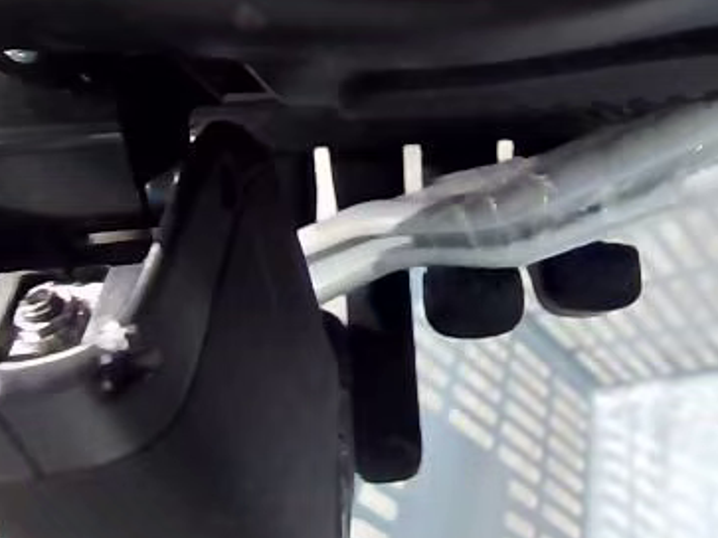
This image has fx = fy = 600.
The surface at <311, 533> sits 0.078 metres from the camera.
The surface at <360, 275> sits 0.103 metres from the camera.
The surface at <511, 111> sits 0.067 metres from the camera.
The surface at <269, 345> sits 0.066 metres from the camera.
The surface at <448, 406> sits 0.301 metres from the camera.
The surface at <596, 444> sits 0.360 metres from the camera.
